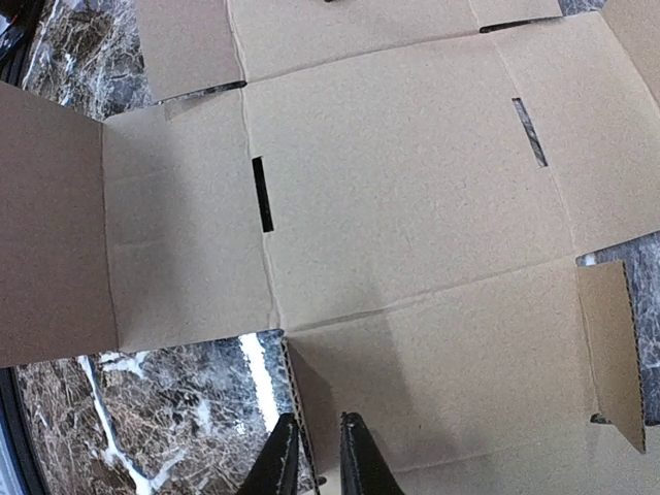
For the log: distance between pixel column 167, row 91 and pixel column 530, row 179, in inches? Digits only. 6.0
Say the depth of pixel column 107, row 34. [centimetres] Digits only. 19.4
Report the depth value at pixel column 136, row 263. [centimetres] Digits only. 14.2
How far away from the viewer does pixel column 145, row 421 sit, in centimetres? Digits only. 14.1
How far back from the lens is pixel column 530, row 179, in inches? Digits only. 4.3
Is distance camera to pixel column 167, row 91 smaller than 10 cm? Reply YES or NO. NO
